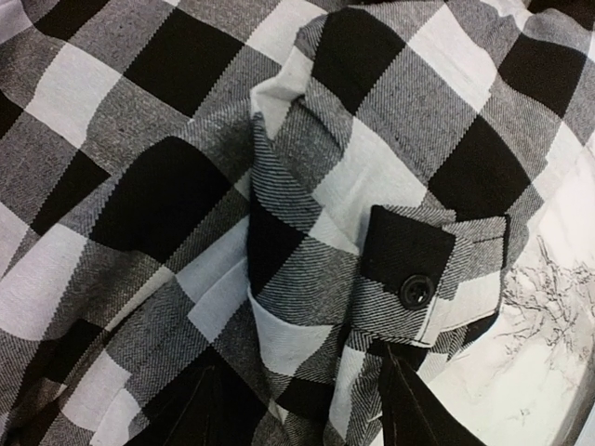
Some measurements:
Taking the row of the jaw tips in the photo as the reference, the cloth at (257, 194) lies above it.
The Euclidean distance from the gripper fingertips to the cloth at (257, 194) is 6.0 cm.
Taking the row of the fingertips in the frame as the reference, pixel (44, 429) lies below it.
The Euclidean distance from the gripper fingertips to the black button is 5.1 cm.
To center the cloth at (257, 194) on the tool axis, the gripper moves 1.1 cm to the left and 5.3 cm up.
